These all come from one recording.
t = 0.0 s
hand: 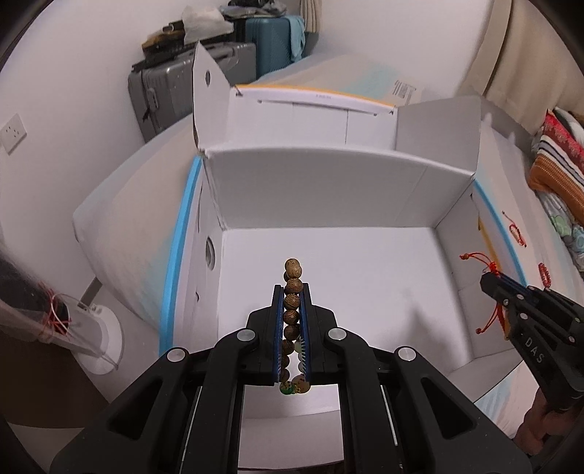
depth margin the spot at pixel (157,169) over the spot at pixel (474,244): 10.7 cm
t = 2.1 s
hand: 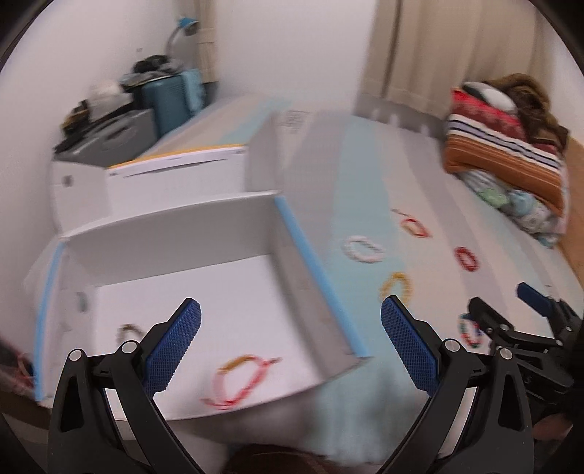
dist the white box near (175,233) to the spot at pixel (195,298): 9.9 cm
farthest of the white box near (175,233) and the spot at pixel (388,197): The spot at pixel (388,197)
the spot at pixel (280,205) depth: 28.5 cm
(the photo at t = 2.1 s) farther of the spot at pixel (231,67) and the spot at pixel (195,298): The spot at pixel (231,67)
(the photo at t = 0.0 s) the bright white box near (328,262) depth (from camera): 26.5 cm
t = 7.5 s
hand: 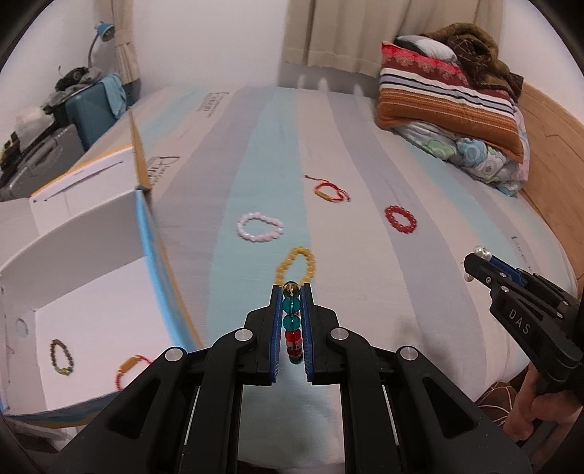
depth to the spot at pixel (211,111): 75.8 cm
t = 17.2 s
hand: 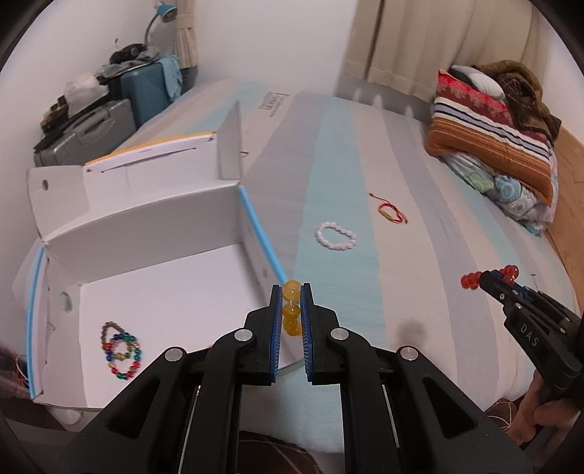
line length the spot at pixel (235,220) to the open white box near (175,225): 9.2 cm
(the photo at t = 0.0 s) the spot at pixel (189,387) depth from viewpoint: 6.0 cm
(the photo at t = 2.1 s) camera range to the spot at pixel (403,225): 47.4 cm
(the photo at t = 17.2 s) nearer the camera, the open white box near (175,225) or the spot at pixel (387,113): The open white box near (175,225)
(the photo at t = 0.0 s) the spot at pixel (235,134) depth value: 37.3 cm
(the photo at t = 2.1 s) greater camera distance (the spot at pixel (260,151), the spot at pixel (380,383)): The spot at pixel (260,151)
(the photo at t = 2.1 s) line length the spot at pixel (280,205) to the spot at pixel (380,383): 27.3 cm
